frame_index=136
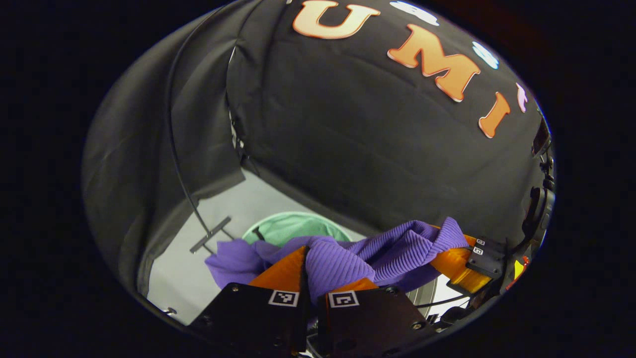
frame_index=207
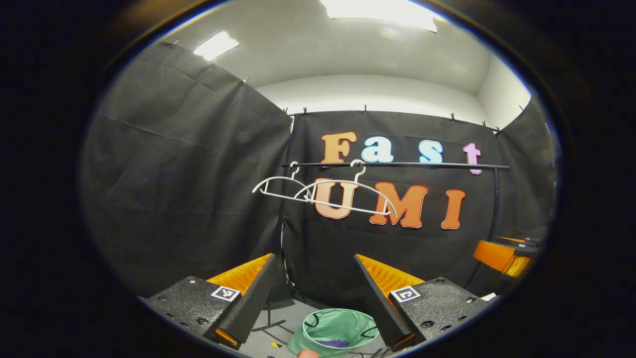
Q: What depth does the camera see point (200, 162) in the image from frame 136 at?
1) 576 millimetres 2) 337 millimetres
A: 1
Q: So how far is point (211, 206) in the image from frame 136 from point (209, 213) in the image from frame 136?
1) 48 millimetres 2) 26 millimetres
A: 1
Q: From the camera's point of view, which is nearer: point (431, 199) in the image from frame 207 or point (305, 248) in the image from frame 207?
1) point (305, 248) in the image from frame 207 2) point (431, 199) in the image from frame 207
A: 2
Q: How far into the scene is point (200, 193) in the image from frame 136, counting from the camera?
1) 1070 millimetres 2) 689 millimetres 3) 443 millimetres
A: 2
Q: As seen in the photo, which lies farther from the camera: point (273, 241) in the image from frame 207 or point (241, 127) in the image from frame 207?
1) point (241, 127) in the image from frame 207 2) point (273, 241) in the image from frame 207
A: 2
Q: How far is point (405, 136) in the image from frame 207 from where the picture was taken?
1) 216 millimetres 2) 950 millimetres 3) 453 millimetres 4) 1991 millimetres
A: 2
